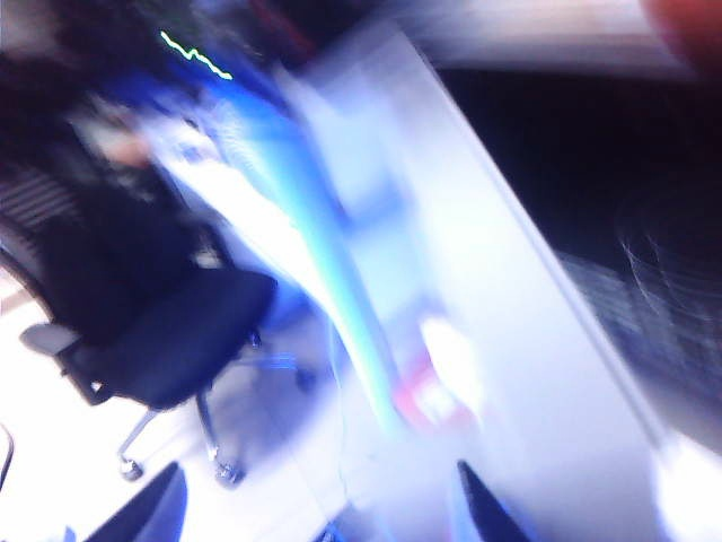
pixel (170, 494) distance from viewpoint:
0.087 m
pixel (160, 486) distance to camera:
0.087 m
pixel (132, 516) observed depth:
0.080 m
